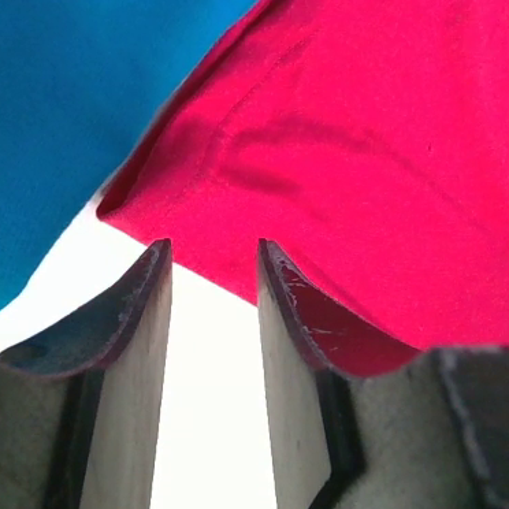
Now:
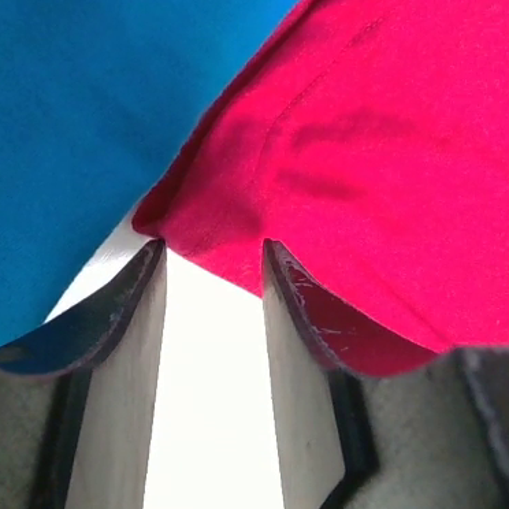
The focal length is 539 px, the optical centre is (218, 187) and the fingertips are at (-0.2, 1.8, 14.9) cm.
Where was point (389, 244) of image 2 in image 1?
[319, 233]
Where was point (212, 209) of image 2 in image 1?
[164, 198]
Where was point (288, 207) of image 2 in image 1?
[230, 198]
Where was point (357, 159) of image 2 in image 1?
[288, 158]
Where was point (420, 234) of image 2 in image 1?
[345, 225]
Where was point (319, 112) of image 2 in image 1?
[255, 118]
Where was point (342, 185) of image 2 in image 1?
[276, 180]
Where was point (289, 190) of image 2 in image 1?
[231, 184]
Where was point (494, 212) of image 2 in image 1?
[406, 207]
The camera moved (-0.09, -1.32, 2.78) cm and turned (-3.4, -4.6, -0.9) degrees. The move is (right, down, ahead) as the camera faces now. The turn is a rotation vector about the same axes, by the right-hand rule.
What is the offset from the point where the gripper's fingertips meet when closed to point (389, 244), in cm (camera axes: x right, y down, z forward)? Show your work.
Match in image 1: (319, 233)
Lens distortion: small
Corrected for the turn = (319, 233) rotated by (3.4, 4.6, 0.9) degrees = (364, 203)
Disparity in y = 203 - 244 = -41 px
Pixels from centre = 203 - 187 = 16 px
Depth = (focal length * move down - pixels from centre * move ahead) / disparity = (539 * (-1.32) - 16 * 2.78) / (-41) = (-711.48 - 44.48) / (-41) = -755.96 / (-41) = 18.4 cm
Right of the camera = (x - centre x) * depth / focal length = (389 - 218) * 18.4 / 539 = 5.8 cm
Down from the camera = (y - centre y) * depth / focal length = (244 - 187) * 18.4 / 539 = 1.9 cm
From the fingertips = (right, down, depth) - fingertips = (5.8, 1.9, 18.4) - (-0.2, 1.8, 14.9) = (6.0, 0.1, 3.5) cm
Is that point where the fingertips would close? no
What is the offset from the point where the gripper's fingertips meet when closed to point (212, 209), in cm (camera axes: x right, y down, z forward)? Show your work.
Match in image 1: (164, 198)
Lens distortion: small
Corrected for the turn = (164, 198) rotated by (3.4, 4.6, 0.9) degrees = (208, 166)
Disparity in y = 166 - 209 = -43 px
Pixels from centre = 166 - 187 = -21 px
Depth = (focal length * move down - pixels from centre * move ahead) / disparity = (539 * (-1.32) - (-21) * 2.78) / (-43) = (-711.48 - (-58.38)) / (-43) = -653.1 / (-43) = 15.2 cm
Right of the camera = (x - centre x) * depth / focal length = (212 - 218) * 15.2 / 539 = -0.2 cm
Down from the camera = (y - centre y) * depth / focal length = (209 - 187) * 15.2 / 539 = 0.6 cm
From the fingertips = (right, down, depth) - fingertips = (-0.2, 0.6, 15.2) - (-0.2, 1.8, 14.9) = (0.0, -1.2, 0.3) cm
Is that point where the fingertips would close? maybe
